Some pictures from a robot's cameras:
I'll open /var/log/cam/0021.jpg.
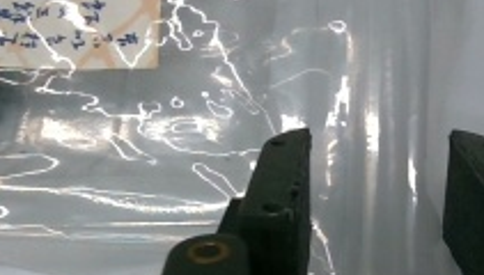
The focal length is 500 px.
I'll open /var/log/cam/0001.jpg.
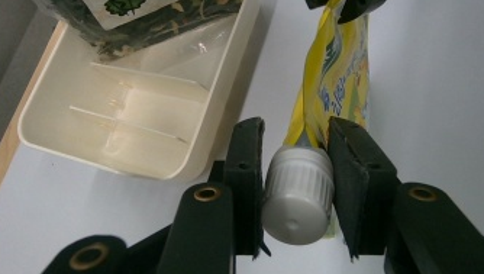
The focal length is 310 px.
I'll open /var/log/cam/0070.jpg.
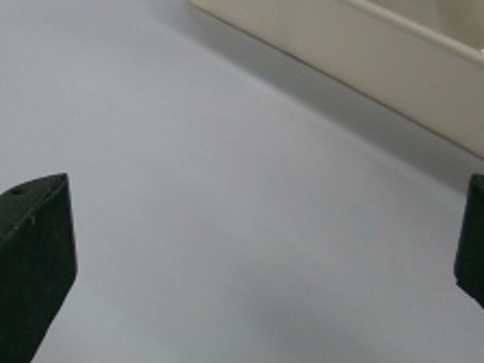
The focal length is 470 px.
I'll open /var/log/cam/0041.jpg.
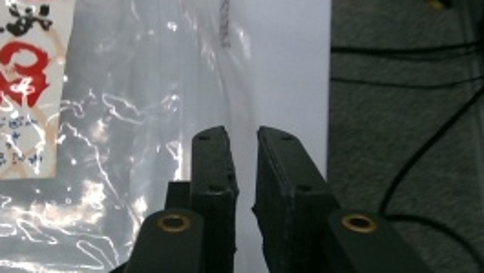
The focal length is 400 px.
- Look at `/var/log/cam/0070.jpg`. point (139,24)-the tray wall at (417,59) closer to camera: The tray wall at (417,59)
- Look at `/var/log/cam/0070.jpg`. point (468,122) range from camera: 173 millimeters
